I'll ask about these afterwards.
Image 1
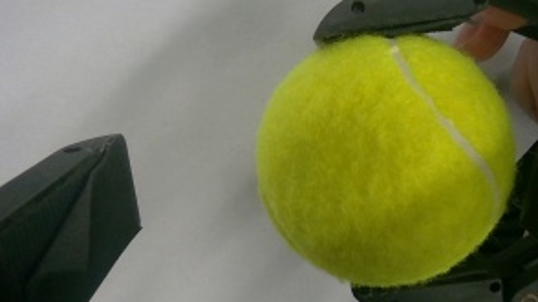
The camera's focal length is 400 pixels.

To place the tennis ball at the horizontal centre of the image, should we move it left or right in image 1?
left
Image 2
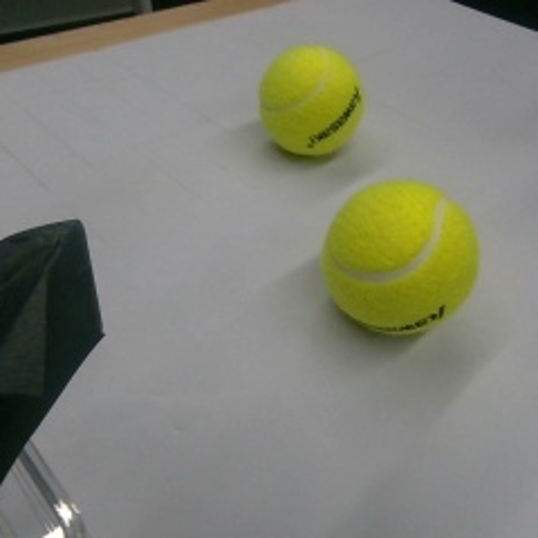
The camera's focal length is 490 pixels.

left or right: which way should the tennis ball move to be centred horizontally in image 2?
left
